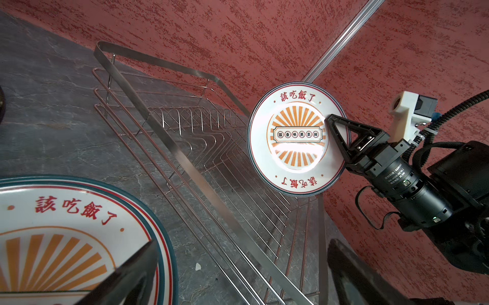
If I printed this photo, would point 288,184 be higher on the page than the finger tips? yes
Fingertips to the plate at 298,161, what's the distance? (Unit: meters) 0.241 meters
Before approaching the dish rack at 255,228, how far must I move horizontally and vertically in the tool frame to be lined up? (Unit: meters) right 0.030 meters, then down 0.202 meters
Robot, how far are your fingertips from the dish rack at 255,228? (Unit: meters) 0.278 meters
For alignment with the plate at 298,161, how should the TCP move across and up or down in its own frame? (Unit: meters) right 0.103 meters, then down 0.066 meters
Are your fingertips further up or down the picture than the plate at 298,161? down
